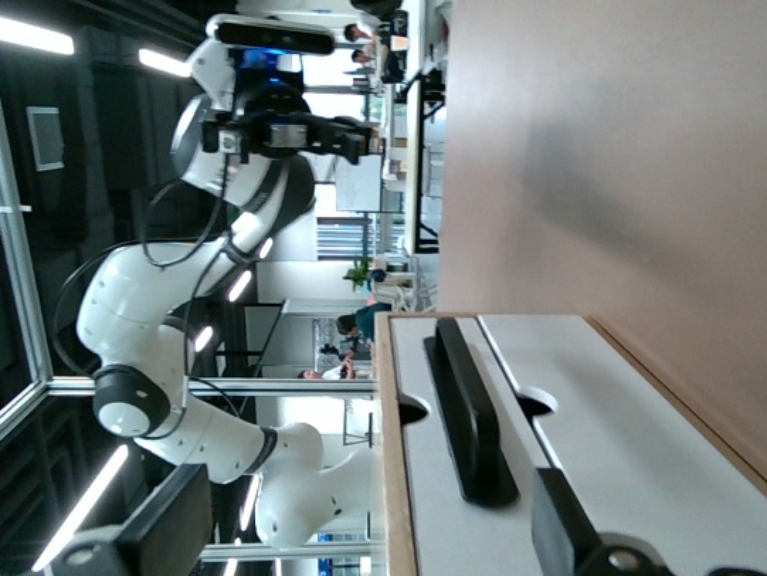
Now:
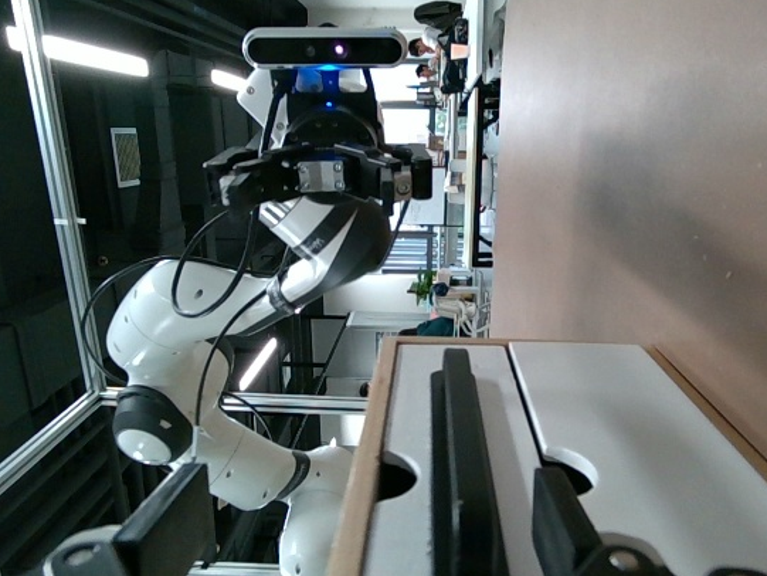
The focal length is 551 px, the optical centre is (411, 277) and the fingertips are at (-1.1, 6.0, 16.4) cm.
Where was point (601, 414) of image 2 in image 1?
[557, 365]
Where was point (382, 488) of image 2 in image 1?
[404, 418]
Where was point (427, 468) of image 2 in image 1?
[435, 403]
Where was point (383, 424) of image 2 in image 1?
[394, 376]
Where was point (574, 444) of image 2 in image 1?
[539, 384]
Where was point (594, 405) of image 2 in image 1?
[550, 358]
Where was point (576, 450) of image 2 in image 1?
[540, 388]
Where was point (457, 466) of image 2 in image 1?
[468, 392]
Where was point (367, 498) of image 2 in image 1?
[398, 423]
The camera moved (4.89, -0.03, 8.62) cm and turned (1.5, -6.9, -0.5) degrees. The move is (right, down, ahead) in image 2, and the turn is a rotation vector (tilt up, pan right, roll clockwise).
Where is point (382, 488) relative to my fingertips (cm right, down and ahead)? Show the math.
Match in image 1: (404, 418)
Lens distortion: small
Without the rotation = (404, 418) rotated by (-1.5, 6.9, 0.5) degrees = (469, 435)
Shift in x = 469 - 382 = 87 px
Pixels from centre = 469 - 411 = 58 px
Depth = (focal length · move right - pixels from centre · move ahead) / shift = (551 · 4.89 - 58 · 8.62) / 87 = (2694.39 - 499.96) / 87 = 2194.43 / 87 = 25.2 cm
Right of the camera = (x - centre x) · depth / focal length = (382 - 411) · 25.2 / 551 = -1.3 cm
Down from the camera = (y - centre y) · depth / focal length = (488 - 277) · 25.2 / 551 = 9.7 cm
Offset = (right, down, depth) - fingertips = (-1.3, 9.7, 25.2) - (-1.1, 6.0, 16.4) = (-0.2, 3.7, 8.8) cm
Is that point where the fingertips would close? no
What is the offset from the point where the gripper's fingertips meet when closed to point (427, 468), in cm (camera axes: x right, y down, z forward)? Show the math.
Match in image 1: (435, 403)
Lens distortion: small
Without the rotation = (435, 403) rotated by (-1.5, 6.9, 0.5) degrees = (501, 420)
Shift in x = 501 - 427 = 74 px
Pixels from centre = 501 - 411 = 90 px
Depth = (focal length · move right - pixels from centre · move ahead) / shift = (551 · 4.89 - 90 · 8.62) / 74 = (2694.39 - 775.8) / 74 = 1918.59 / 74 = 25.9 cm
Right of the camera = (x - centre x) · depth / focal length = (427 - 411) · 25.9 / 551 = 0.8 cm
Down from the camera = (y - centre y) · depth / focal length = (468 - 277) · 25.9 / 551 = 9.0 cm
Offset = (right, down, depth) - fingertips = (0.8, 9.0, 25.9) - (-1.1, 6.0, 16.4) = (1.9, 3.0, 9.5) cm
Is that point where the fingertips would close? no
